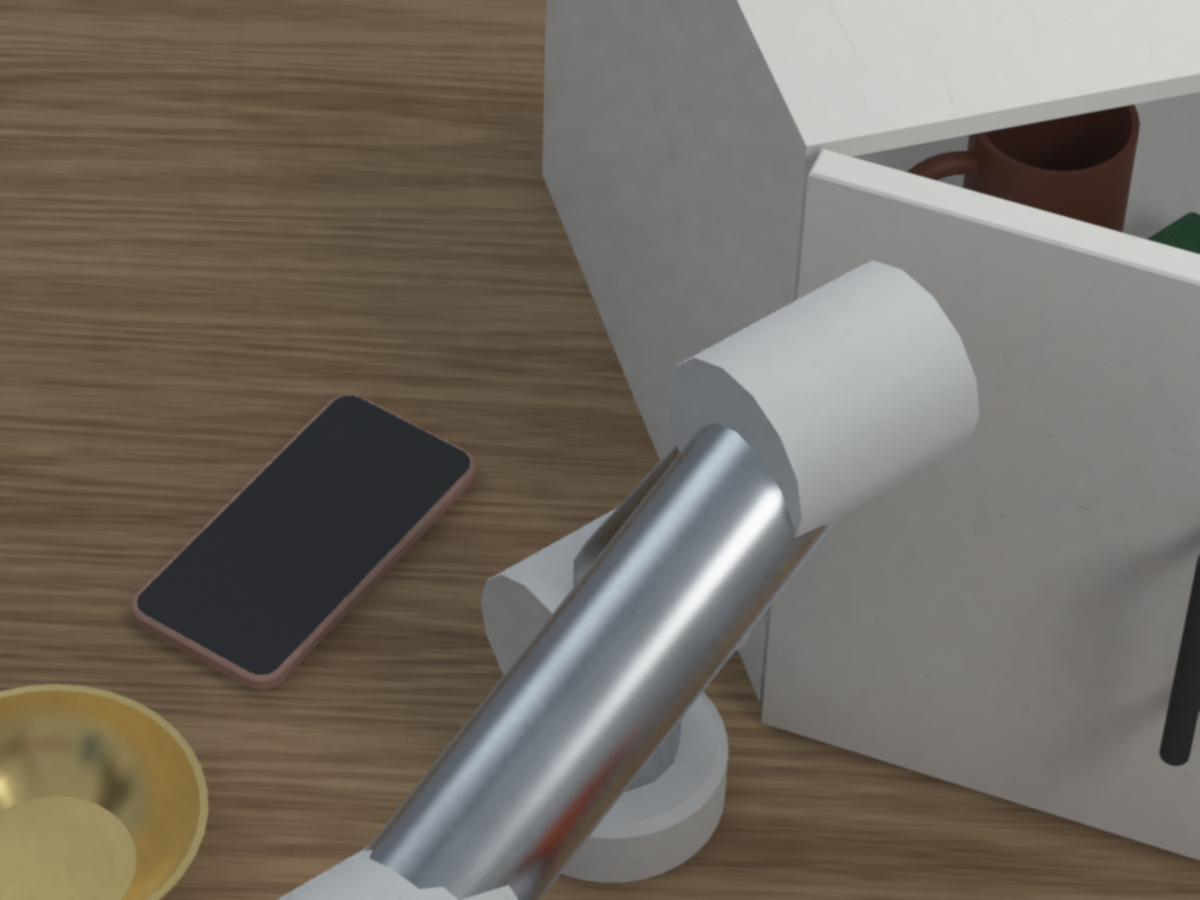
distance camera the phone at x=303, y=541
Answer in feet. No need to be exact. 5
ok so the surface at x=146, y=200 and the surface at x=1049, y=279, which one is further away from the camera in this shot surface at x=146, y=200
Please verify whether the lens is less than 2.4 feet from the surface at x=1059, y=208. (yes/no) no
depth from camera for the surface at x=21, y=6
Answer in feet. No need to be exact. 6
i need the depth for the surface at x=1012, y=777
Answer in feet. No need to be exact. 5
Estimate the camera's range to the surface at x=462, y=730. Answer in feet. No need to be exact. 4
